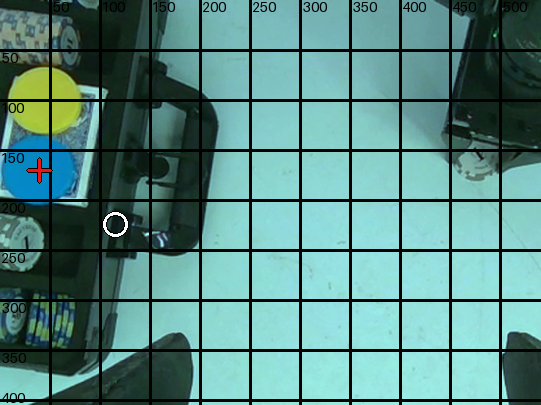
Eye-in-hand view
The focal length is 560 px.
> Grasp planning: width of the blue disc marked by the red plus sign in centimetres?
5.1 cm.
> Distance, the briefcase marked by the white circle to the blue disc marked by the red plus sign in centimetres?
6.4 cm.
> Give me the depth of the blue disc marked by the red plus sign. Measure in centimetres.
39.6 cm.
